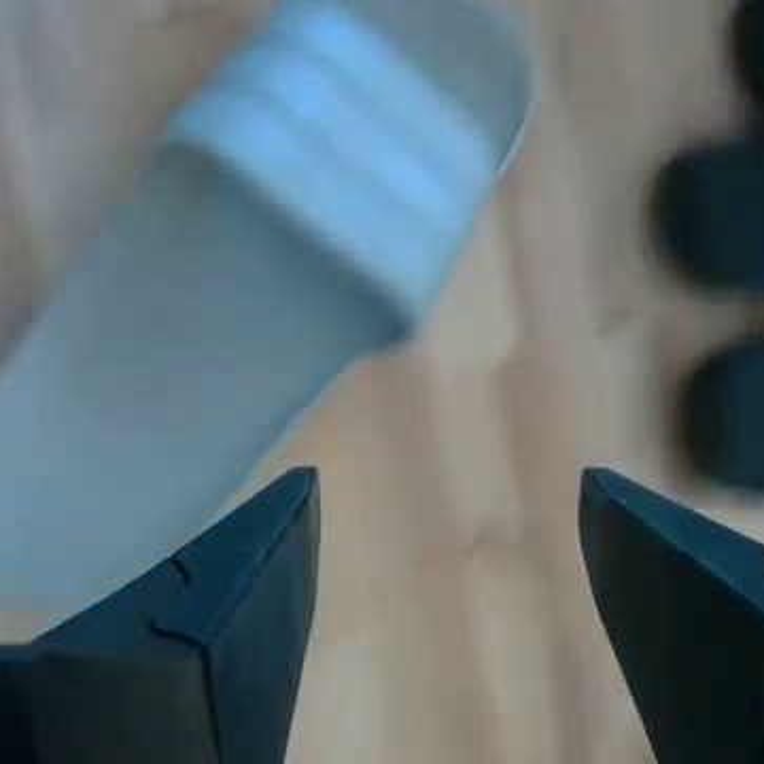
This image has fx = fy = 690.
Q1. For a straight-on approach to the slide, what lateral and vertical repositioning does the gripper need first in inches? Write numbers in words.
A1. Left three inches, up zero inches.

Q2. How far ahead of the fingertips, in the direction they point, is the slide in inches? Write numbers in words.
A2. Six inches.

